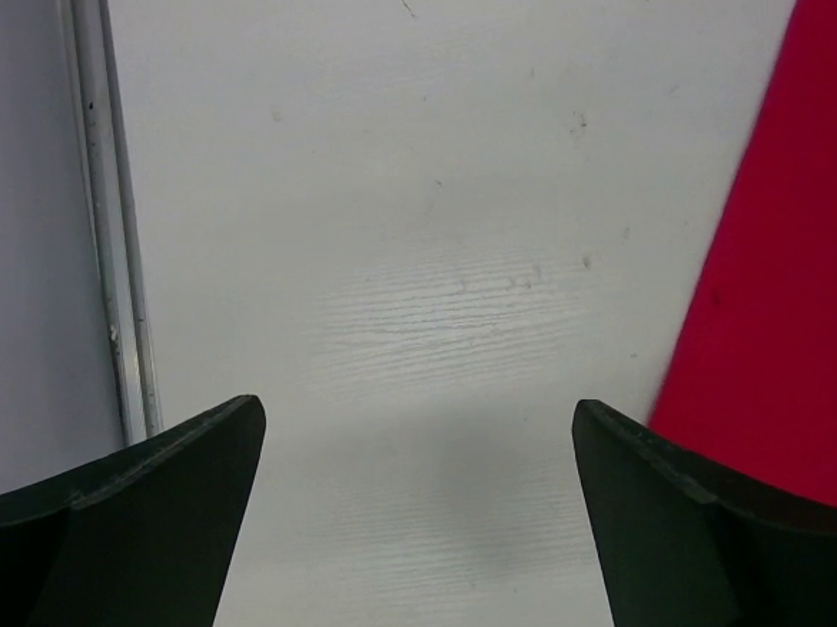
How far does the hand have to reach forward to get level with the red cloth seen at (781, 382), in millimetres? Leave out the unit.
109

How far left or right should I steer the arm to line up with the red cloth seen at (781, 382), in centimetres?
right by 20.7

